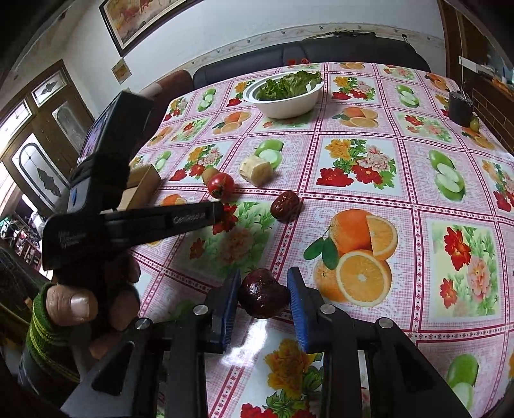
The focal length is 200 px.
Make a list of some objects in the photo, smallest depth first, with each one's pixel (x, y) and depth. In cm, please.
1. small brown fruit: [287, 205], 18.4 cm
2. small brown fruit: [208, 172], 24.2 cm
3. white bowl: [289, 107], 27.7 cm
4. green lettuce: [289, 86], 28.5 cm

